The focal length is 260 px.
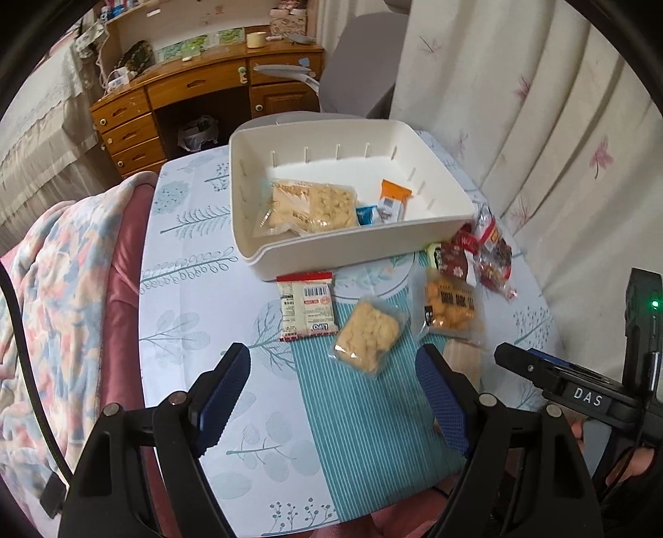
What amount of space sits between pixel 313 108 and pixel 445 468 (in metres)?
1.40

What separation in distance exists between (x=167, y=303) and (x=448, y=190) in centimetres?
43.5

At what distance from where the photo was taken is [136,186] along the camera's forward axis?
542 mm

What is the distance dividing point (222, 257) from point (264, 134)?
0.691 feet

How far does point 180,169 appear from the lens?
41.3cm

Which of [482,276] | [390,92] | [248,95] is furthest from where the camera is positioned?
[248,95]

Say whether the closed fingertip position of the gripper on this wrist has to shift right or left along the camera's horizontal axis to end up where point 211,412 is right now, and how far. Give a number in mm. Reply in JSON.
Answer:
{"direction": "left", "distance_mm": 40}

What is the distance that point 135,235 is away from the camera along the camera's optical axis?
1.674 feet

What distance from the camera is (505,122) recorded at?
1.044ft

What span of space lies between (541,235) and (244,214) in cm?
49.6

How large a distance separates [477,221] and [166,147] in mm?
1427

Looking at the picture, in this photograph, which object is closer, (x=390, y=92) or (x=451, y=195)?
(x=451, y=195)

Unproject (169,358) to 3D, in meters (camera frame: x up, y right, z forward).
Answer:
(-0.096, -0.199, 0.260)

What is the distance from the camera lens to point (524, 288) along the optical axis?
14.00 inches

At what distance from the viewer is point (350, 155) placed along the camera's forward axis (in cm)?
44.0

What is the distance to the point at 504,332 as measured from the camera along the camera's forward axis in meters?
0.32

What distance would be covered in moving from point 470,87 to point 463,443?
23.98 inches

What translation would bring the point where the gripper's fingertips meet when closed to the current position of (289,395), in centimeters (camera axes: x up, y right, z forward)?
(-9.1, -4.5, 12.9)

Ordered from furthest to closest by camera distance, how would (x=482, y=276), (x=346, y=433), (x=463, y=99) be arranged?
1. (x=463, y=99)
2. (x=482, y=276)
3. (x=346, y=433)

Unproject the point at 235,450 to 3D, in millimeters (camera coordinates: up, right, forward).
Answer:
(-187, -104, 222)

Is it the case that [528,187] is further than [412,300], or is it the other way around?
[528,187]

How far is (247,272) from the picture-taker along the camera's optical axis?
0.32m

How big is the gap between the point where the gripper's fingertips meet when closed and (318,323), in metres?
0.16

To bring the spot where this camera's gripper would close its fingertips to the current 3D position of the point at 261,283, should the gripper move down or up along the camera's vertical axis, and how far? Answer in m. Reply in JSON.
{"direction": "up", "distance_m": 0.031}

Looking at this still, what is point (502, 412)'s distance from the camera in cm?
6.3

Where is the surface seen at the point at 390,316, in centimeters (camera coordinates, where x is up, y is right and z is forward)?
(-4.1, 6.8, 28.2)

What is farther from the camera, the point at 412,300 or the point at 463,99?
the point at 463,99
